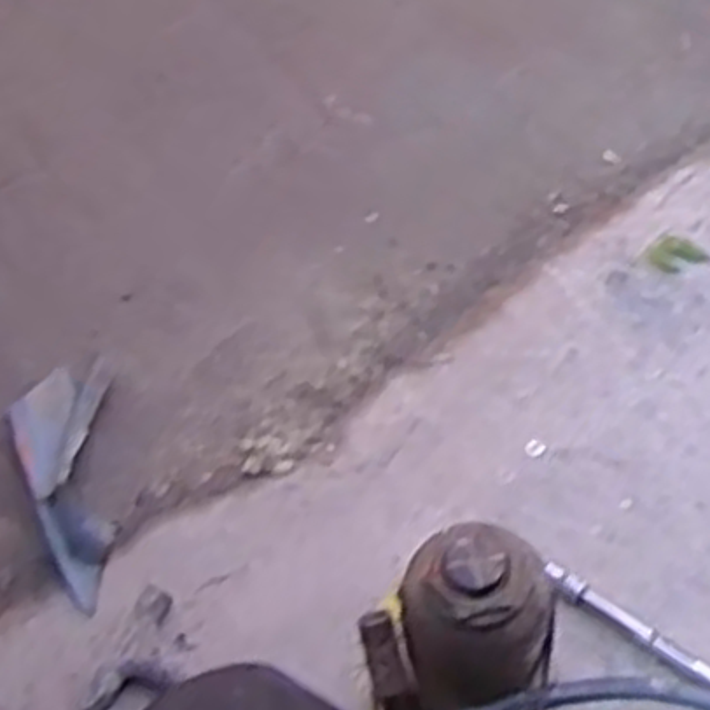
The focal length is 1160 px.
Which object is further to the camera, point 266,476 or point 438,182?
point 438,182

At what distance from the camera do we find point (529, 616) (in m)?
0.825

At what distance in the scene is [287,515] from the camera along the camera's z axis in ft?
3.704

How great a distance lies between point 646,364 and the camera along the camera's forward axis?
3.832 feet

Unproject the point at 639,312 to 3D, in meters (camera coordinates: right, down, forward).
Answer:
(0.298, -0.045, 1.204)

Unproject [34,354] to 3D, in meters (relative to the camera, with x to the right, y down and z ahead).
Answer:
(-0.340, -0.002, 1.239)

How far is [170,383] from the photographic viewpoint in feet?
3.955

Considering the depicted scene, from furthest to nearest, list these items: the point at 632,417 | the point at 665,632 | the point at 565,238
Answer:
the point at 565,238, the point at 632,417, the point at 665,632

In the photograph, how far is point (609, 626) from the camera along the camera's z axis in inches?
40.04

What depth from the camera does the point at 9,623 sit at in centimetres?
109.3

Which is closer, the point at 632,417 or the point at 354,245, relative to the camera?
the point at 632,417

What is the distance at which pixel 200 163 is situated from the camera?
1.319 meters

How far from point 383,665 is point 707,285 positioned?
57.2cm

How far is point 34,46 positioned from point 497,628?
94.6 cm

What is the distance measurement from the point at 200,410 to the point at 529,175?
45.6 centimetres

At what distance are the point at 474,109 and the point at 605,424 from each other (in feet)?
1.428

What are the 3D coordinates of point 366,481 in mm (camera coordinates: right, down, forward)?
(12, 124, 1138)

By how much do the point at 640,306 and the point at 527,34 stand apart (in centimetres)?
41.9

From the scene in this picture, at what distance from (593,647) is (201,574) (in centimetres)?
36.4

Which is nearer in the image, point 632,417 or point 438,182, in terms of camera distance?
point 632,417

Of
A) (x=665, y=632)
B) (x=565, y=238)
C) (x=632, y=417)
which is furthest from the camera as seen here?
(x=565, y=238)

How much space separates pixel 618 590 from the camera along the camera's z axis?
3.411 feet

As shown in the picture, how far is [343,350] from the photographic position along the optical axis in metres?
1.214
